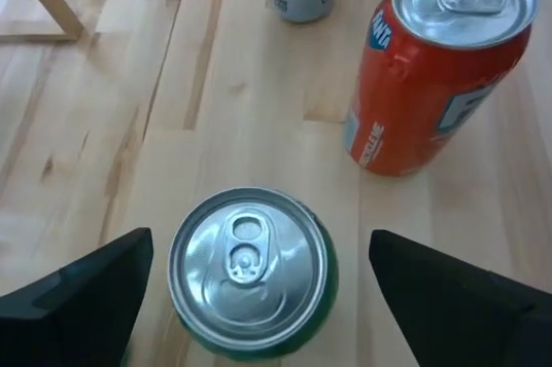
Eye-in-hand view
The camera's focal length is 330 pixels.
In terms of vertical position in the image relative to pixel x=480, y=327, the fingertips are further up.
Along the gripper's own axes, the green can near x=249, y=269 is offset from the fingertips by 0.2in left, 0.3in down and 0.1in back.
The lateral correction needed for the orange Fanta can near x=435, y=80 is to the right.
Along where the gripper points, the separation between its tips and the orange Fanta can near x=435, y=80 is 2.1in.
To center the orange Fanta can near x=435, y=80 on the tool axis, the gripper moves 3.0in right and 1.9in up.
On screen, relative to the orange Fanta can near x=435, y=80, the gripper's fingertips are lower.
